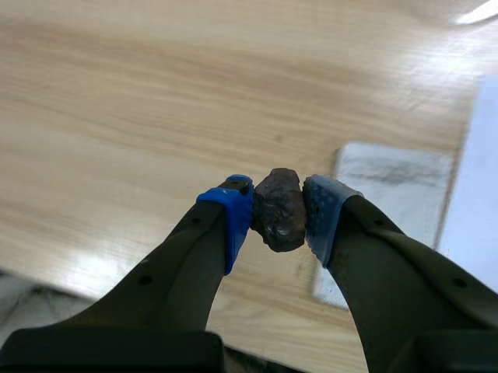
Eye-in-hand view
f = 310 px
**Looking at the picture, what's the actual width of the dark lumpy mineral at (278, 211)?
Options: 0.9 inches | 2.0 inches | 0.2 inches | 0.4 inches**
0.9 inches

